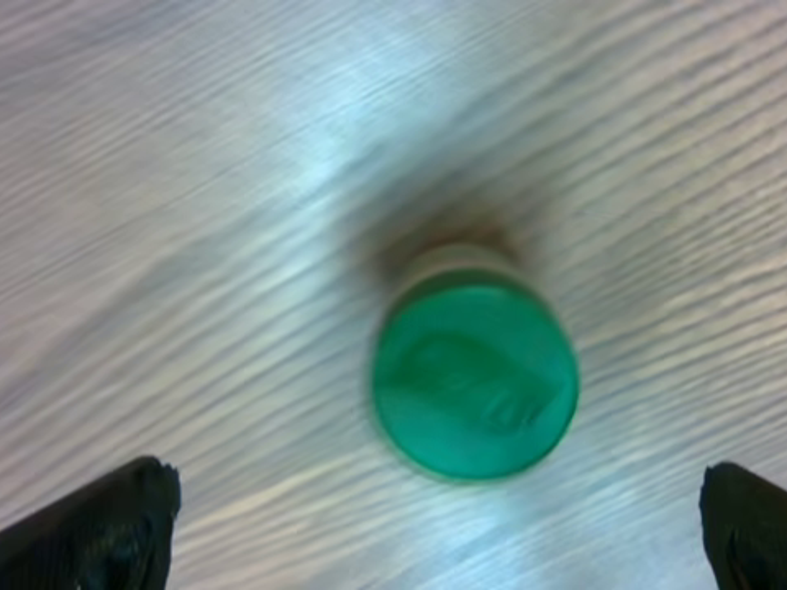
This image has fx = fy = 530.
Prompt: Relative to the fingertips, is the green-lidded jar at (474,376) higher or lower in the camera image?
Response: higher

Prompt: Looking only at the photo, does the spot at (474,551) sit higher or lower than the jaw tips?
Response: lower

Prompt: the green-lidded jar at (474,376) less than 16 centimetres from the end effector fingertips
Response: yes

